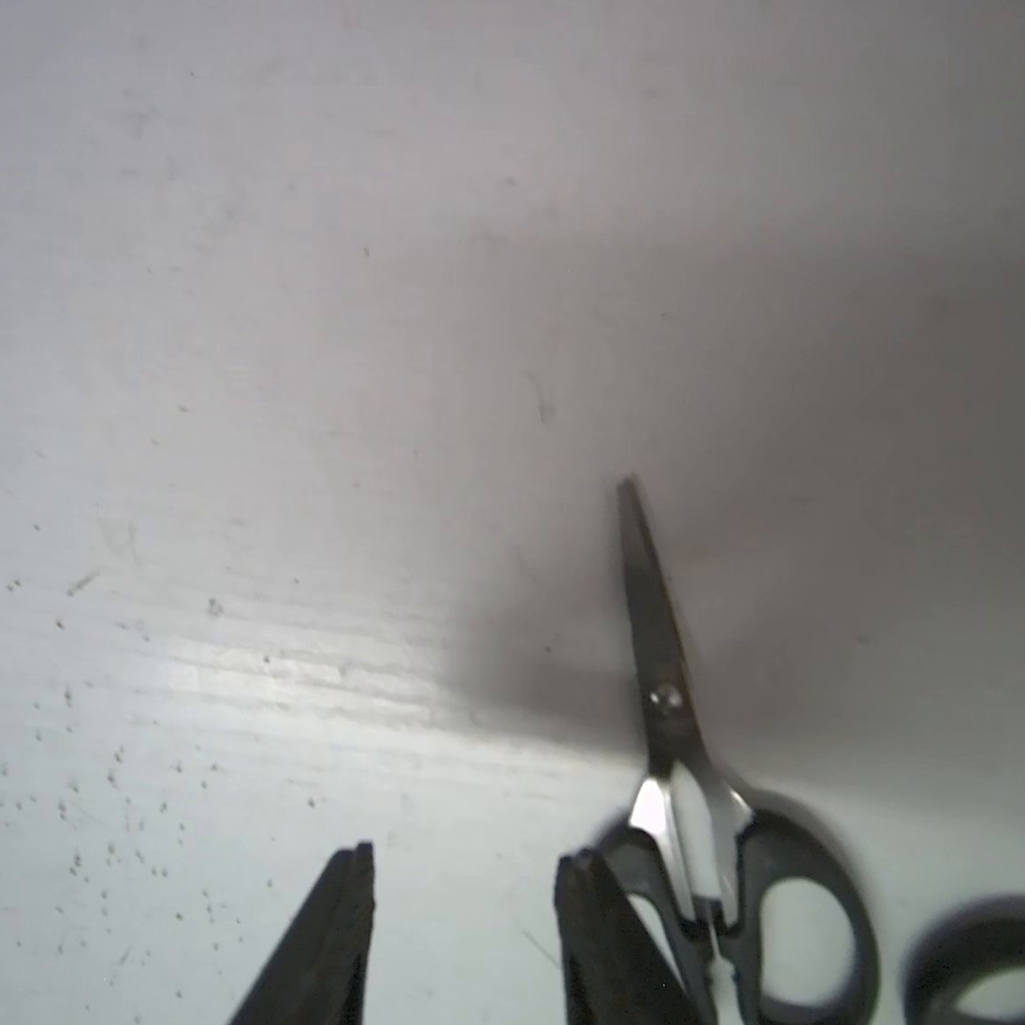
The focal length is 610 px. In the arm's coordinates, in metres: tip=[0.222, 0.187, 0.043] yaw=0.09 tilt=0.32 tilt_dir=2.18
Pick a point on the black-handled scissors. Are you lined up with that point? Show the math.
Black-handled scissors: pixel (770, 848)
Going straight down, the gripper lands at: (483, 764)
Error right in the picture ≈ 0.057 m
Error up in the picture ≈ -0.010 m
Picture right, in the arm's axes = (cos(yaw), sin(yaw)) = (cos(0.09), sin(0.09)) = (0.996, 0.090)
Picture up, in the arm's axes = (-sin(yaw), cos(yaw)) = (-0.090, 0.996)
Move = error right · picture right + error up · picture up = 0.057 · (0.996, 0.090) + (-0.010) · (-0.090, 0.996) = (0.058, -0.005) m
New position = tip + move = (0.222, 0.187) + (0.058, -0.005) = (0.280, 0.182) m
Length of the move = √(0.058² + (-0.005)²) = 0.058 m
Lined up (within 0.02 m)? 0.058 ≥ 0.02, so no
